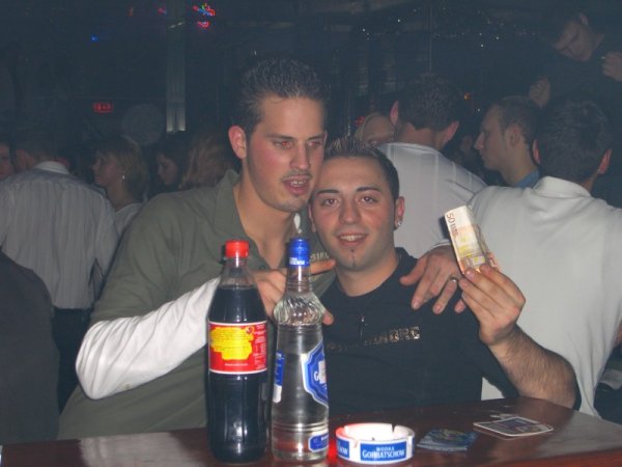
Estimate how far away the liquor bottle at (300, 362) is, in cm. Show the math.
Edges: (300, 236), (300, 461)
Real size ≈ 31.0 cm
Size in pixels = 461 − 236 = 225 px
Focal length ≈ 1220 px
Depth = focal length × real size / size in pixels = 1220 × 31.0 / 225 = 168.1 cm
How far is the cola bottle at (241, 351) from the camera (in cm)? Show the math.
Edges: (236, 239), (236, 463)
Real size ≈ 30.6 cm
Size in pixels = 463 − 239 = 224 px
Depth = focal length × real size / size in pixels = 1220 × 30.6 / 224 = 166.7 cm
